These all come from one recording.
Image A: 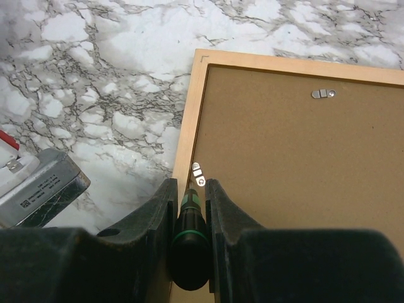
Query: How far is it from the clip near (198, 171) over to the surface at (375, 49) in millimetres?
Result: Approx. 221 mm
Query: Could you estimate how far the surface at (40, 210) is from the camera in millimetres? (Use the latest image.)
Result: Approx. 122 mm
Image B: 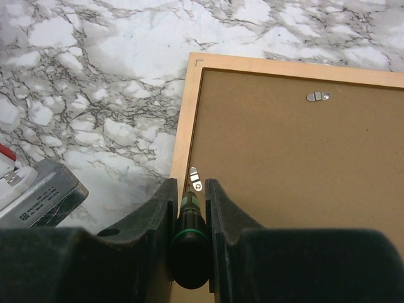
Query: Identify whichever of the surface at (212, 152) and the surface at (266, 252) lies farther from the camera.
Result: The surface at (212, 152)
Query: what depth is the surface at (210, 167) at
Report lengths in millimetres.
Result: Approx. 237 mm
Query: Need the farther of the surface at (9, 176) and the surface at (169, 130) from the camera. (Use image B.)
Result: The surface at (169, 130)
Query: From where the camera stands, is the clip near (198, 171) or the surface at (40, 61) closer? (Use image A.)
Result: The clip near (198, 171)
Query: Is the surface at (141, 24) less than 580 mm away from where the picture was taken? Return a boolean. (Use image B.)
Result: True
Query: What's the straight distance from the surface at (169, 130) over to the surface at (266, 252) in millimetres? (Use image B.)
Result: Approx. 231 mm
